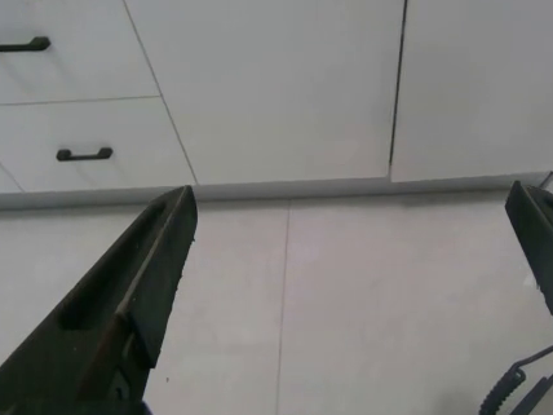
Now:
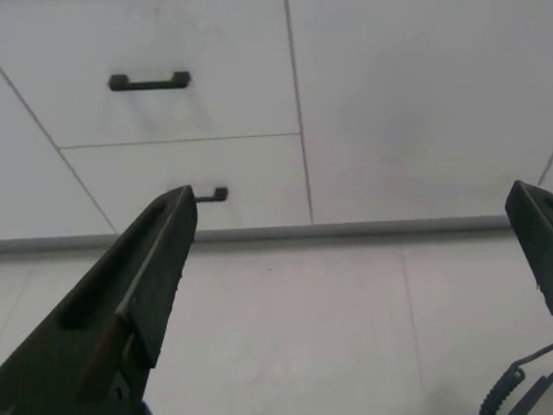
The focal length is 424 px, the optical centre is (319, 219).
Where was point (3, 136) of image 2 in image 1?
out of view
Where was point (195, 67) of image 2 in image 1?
[52, 33]
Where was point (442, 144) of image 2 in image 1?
[292, 107]
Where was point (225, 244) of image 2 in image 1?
[132, 208]
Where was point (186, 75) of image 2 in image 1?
[45, 40]
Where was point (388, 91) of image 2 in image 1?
[225, 55]
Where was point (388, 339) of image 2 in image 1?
[259, 291]
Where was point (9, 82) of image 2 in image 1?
out of view
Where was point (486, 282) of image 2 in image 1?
[363, 244]
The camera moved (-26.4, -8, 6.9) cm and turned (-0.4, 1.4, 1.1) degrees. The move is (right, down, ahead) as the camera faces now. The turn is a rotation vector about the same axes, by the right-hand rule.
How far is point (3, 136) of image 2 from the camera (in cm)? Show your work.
Match in image 1: out of view, so can't triangulate
Depth by eye ≈ 62.4 cm
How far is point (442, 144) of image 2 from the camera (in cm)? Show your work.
Match in image 1: (292, 107)
Lens distortion: small
Corrected for the turn = (292, 107) rotated by (0.4, -1.4, -1.1) degrees = (279, 104)
Disparity in x = 279 − 442 = -163 px
Pixels from centre = 279 − 319 = -40 px
Depth = (focal length × move right − pixels from centre × move ahead) / disparity = (424 × (-26.4) − (-40) × 6.9) / (-163) = (-11193.6 − (-276)) / (-163) = -10917.6 / (-163) = 67.0 cm
